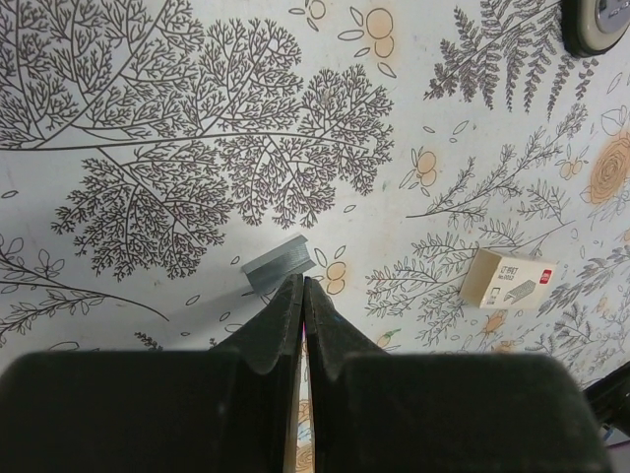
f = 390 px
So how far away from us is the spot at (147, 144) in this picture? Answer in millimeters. 115 millimeters
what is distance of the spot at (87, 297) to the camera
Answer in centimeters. 12.5 centimeters
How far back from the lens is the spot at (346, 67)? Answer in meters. 0.134 meters
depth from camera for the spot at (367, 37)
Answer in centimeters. 13.3 centimeters
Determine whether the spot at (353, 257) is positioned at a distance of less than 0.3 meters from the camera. yes
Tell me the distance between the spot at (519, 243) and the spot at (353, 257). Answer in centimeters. 11.6 centimeters
